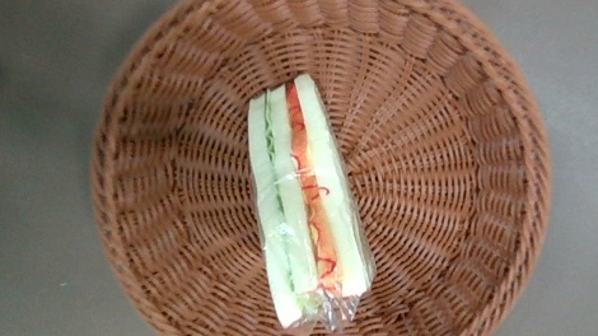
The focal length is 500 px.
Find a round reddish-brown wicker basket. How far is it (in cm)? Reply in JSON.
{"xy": [438, 125], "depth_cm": 34.6}
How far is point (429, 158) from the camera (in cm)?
34.9
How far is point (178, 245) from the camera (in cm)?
35.7
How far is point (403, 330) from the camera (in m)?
0.361
